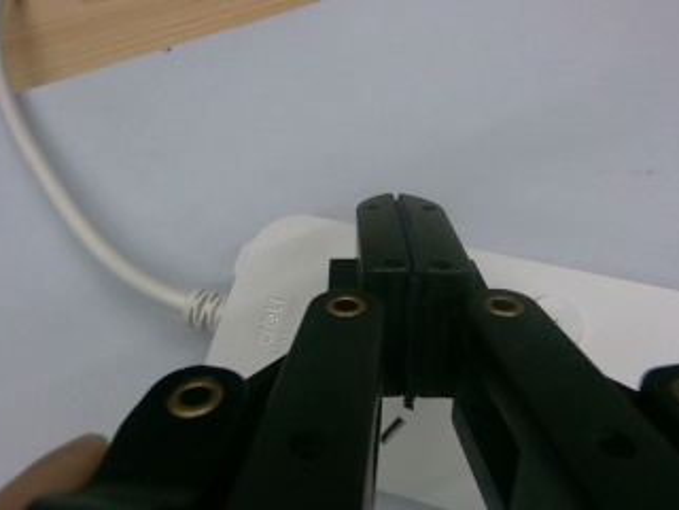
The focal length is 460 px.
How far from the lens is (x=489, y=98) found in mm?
188

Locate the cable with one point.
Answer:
(49, 179)

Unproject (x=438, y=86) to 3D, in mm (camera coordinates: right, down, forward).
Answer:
(42, -72, 193)

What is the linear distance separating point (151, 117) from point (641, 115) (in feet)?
0.673

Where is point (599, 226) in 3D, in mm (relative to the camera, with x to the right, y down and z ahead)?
(94, -10, 162)

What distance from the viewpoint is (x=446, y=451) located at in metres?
0.111

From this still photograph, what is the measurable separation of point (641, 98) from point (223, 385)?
0.651 ft

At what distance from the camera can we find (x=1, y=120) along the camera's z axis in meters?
0.213

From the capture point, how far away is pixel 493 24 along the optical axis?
20.3 cm

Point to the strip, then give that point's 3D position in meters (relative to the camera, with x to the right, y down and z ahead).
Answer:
[658,328], at (0.084, 0.019, 0.117)

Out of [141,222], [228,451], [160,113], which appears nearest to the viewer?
[228,451]

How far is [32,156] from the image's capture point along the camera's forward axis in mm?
188

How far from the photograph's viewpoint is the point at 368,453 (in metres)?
0.049

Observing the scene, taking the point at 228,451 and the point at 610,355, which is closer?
the point at 228,451

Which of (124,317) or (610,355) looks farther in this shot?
(124,317)

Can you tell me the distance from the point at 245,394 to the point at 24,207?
0.179m

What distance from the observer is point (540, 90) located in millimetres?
187

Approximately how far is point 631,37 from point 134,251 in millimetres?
225

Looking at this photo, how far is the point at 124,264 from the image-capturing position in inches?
6.11
